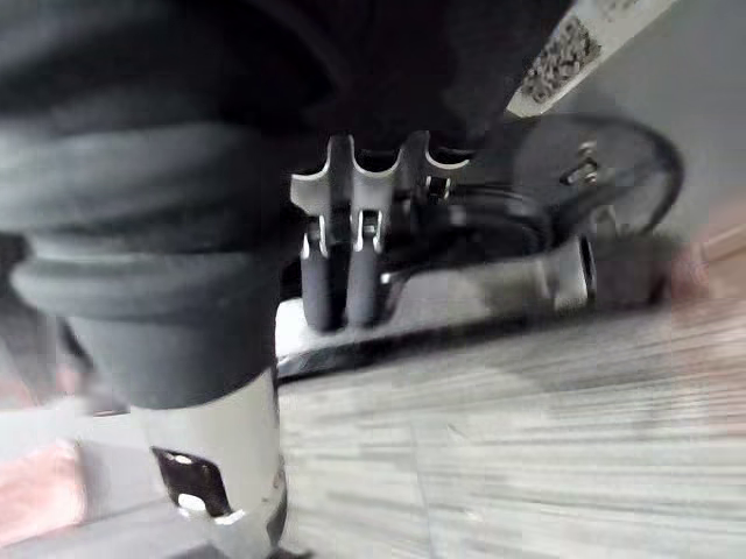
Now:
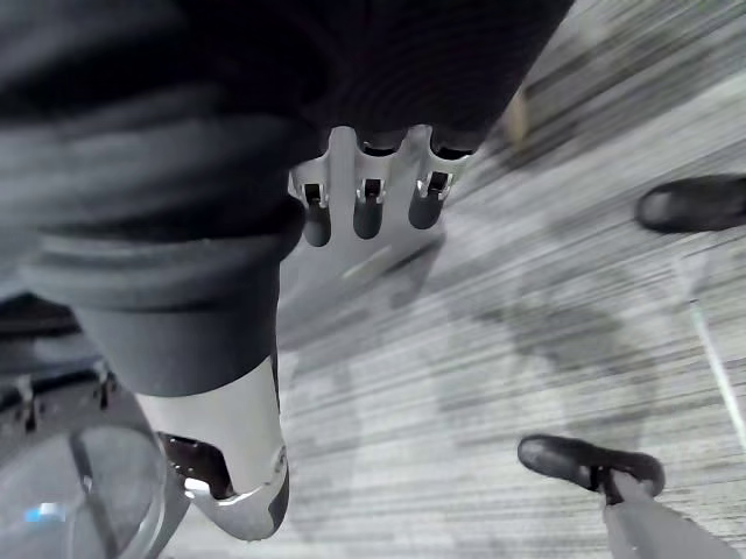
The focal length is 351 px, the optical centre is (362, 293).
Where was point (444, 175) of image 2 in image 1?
on the gripper
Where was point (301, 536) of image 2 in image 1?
out of view
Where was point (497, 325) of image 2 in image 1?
out of view
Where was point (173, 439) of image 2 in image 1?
on the gripper
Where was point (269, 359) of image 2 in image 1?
on the gripper
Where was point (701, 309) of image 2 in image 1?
out of view
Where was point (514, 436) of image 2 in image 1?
out of view
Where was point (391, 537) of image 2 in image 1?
out of view
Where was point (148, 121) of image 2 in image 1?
on the gripper
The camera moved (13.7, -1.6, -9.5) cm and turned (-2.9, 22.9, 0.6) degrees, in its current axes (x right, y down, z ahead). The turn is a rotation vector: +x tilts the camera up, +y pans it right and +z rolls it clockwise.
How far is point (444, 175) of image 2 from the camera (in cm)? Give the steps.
Same point in image 1: it moves with the camera, so can't triangulate
Estimated depth ≈ 14.2 cm
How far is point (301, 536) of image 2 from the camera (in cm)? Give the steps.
Same point in image 1: out of view, so can't triangulate
Estimated depth ≈ 91.1 cm
